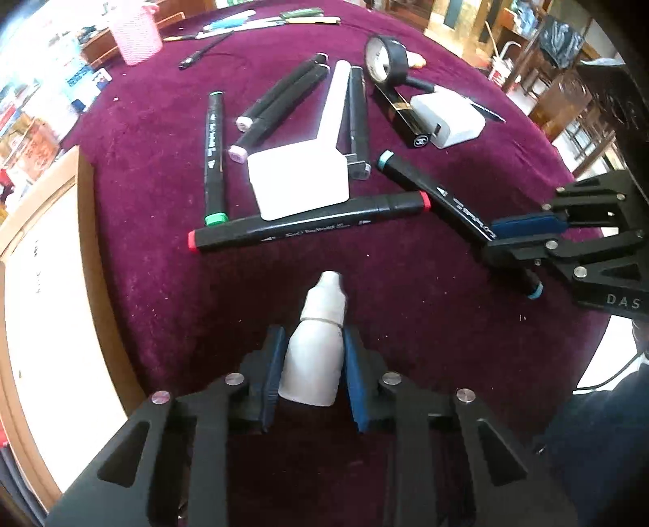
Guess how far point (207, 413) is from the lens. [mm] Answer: about 61 mm
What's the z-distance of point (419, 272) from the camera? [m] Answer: about 0.138 m
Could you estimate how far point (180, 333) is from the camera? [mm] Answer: about 127 mm
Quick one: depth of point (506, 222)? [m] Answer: about 0.124 m
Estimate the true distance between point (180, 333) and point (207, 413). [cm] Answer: about 8.0 cm
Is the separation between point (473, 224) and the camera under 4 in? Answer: no
